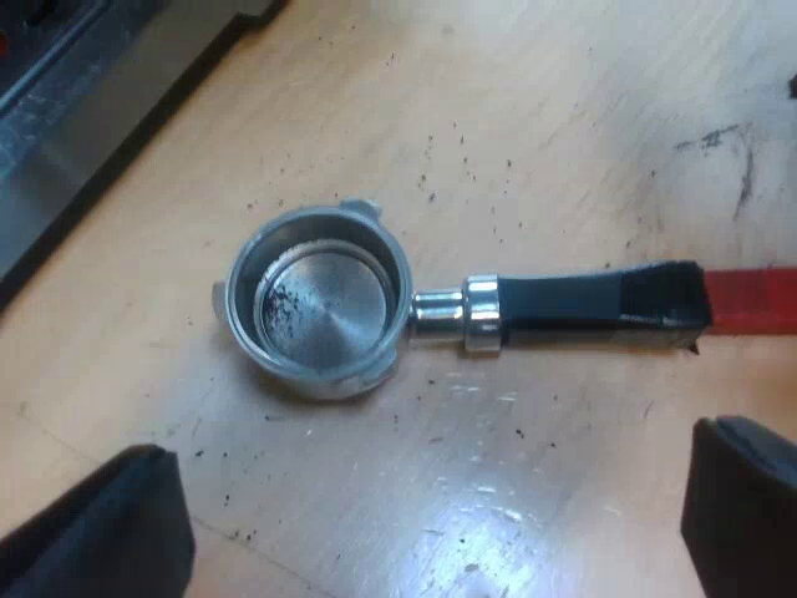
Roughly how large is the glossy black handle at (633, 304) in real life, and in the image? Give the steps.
Physical size ~ 7.0 cm
Edge pixels: (499, 304), (709, 304)
Apparent size = 709 - 499 = 210 px
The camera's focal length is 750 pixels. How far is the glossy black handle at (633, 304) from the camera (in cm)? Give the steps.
Distance from the camera = focal length * physical size / apparent size = 750 * 7.0 / 210 = 25.0 cm
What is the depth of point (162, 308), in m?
0.28
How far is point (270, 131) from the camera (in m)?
0.31
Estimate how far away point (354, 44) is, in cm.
32.7
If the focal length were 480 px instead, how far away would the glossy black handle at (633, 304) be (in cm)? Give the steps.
Distance from the camera = focal length * physical size / apparent size = 480 * 7.0 / 210 = 16.0 cm
